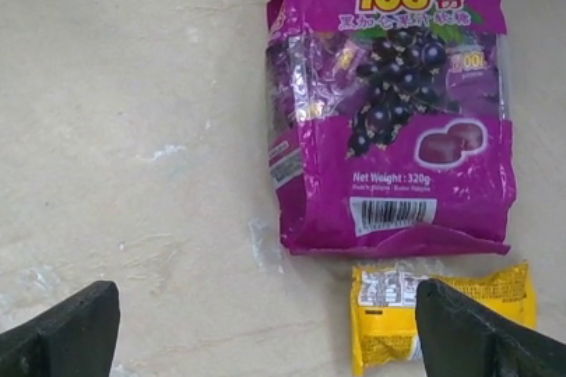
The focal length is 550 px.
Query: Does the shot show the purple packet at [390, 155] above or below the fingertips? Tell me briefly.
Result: The purple packet at [390, 155] appears above the fingertips in the shot.
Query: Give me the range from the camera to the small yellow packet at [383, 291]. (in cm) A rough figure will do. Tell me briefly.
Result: Around 31 centimeters.
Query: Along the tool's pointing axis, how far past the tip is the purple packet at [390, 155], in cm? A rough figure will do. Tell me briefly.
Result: The purple packet at [390, 155] is 14 centimeters ahead.
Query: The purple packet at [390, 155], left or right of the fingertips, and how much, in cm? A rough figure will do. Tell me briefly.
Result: From here, 7 centimeters right.
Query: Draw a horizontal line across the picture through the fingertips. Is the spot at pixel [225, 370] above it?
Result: No.
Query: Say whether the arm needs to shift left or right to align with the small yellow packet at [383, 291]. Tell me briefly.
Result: Right, that's it.
